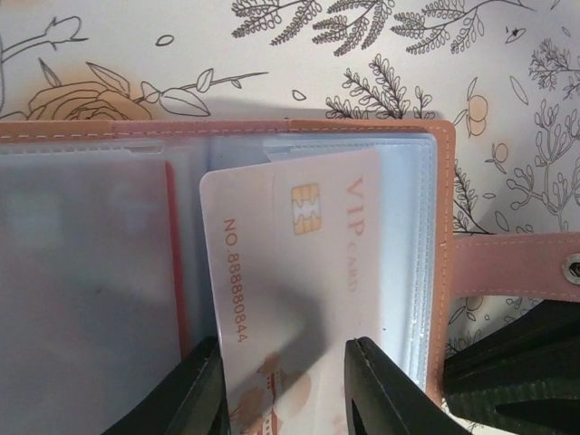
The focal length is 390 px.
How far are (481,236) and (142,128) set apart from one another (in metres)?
0.112

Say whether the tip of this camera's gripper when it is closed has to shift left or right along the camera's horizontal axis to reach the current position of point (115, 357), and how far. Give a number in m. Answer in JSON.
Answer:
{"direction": "left", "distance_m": 0.041}

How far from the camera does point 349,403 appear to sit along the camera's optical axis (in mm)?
99

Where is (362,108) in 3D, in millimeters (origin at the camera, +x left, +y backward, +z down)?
(-21, -114, -32)

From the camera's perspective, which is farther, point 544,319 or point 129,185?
point 544,319

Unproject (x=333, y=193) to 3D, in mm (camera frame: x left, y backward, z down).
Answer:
(-11, -100, -6)

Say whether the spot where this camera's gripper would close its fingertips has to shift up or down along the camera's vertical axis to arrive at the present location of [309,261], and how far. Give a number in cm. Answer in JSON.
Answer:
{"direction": "up", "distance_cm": 2.3}

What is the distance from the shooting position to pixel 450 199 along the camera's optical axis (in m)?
0.133

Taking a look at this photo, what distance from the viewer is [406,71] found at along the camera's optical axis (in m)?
0.119

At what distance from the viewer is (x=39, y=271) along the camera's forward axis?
8.2 cm

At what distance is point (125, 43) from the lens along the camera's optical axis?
0.085 meters

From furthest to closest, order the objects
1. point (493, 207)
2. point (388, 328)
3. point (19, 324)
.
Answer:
point (493, 207), point (388, 328), point (19, 324)

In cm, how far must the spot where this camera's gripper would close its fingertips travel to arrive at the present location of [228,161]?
5.1

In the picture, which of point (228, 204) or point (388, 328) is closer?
point (228, 204)

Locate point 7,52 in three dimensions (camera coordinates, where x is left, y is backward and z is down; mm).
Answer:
(57, -77, -33)

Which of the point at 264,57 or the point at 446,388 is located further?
the point at 446,388

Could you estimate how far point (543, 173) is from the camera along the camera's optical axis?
155 mm

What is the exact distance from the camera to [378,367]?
0.247 ft

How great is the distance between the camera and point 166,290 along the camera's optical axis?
95 millimetres

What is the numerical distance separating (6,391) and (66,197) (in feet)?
0.142

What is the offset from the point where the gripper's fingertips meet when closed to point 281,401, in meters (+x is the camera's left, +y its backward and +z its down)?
(0.002, -0.006, 0.013)

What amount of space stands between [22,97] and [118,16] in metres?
0.027

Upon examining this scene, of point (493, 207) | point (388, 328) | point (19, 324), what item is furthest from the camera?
point (493, 207)

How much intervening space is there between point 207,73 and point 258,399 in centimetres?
8.1

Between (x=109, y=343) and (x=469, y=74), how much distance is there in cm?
13.4

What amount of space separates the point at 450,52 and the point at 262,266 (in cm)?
9.3

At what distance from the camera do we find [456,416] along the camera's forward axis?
0.141m
